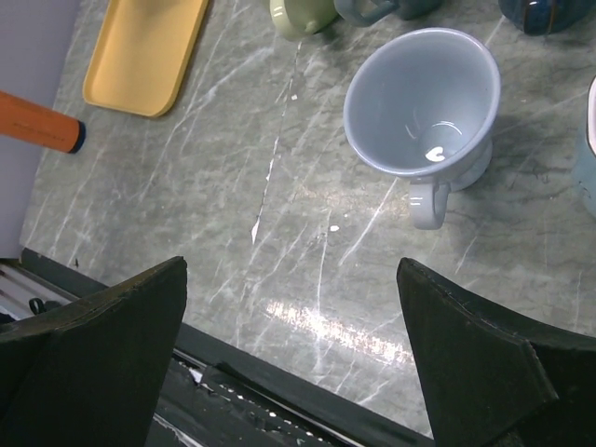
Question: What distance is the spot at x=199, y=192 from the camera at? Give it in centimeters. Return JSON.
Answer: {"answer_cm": 41.5}

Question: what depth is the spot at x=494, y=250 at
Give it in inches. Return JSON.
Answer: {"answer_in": 10.1}

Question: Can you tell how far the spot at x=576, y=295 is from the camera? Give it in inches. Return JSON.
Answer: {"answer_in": 9.0}

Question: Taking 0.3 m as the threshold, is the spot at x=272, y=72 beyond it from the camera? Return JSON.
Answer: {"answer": true}

